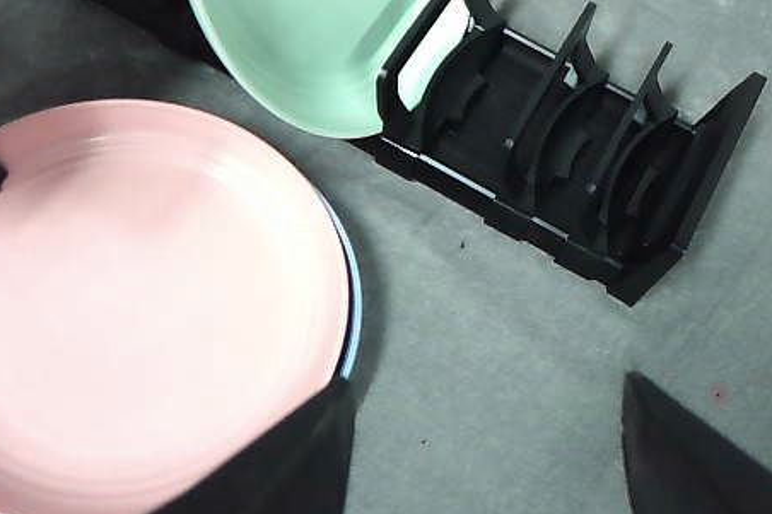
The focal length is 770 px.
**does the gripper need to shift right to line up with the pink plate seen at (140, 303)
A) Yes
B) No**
B) No

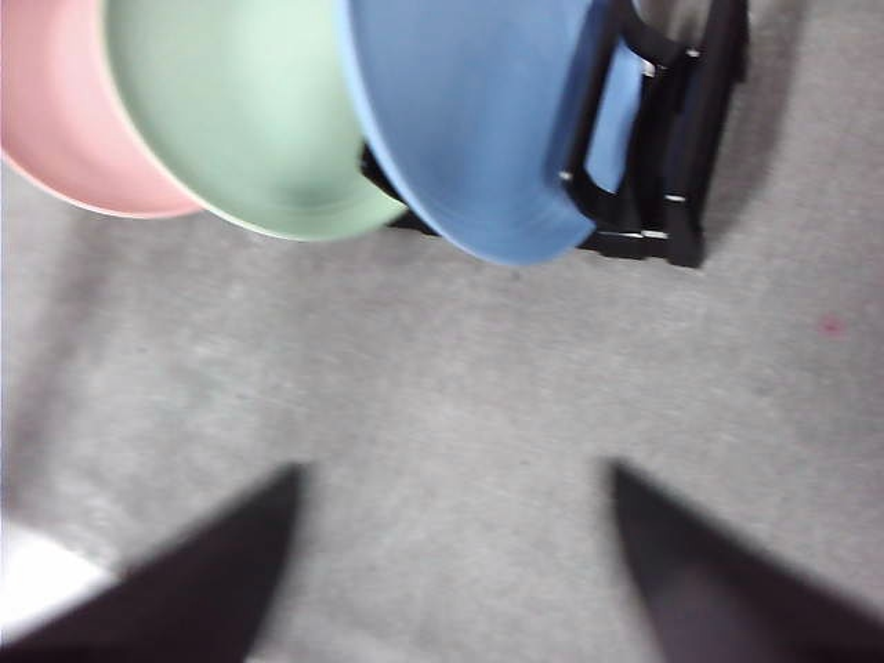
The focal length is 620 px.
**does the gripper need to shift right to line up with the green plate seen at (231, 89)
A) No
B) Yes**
A) No

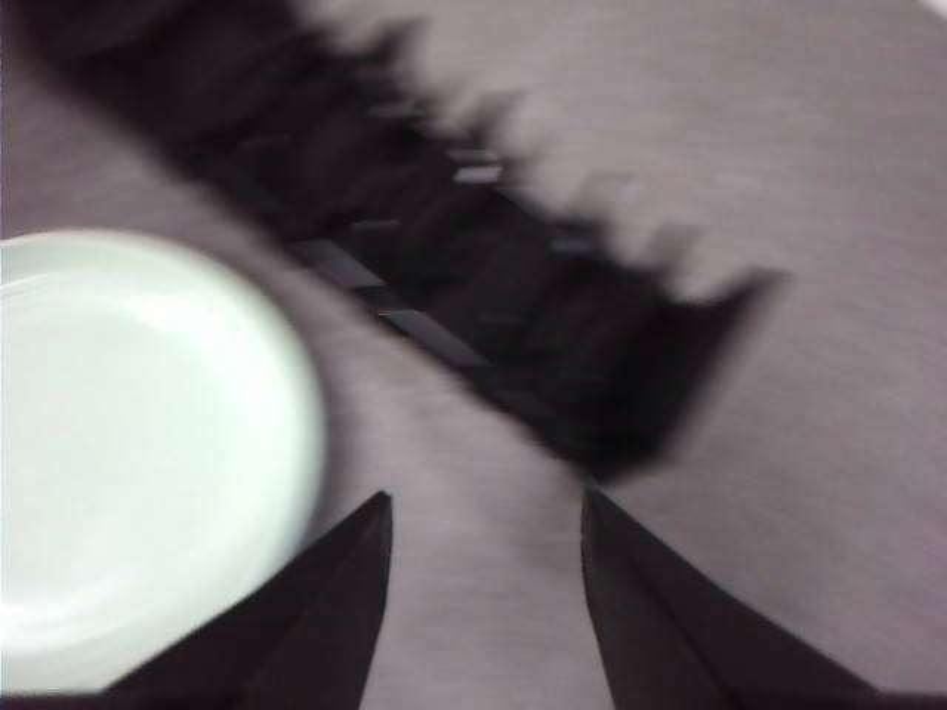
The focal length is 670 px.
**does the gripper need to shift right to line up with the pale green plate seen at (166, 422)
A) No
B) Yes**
A) No

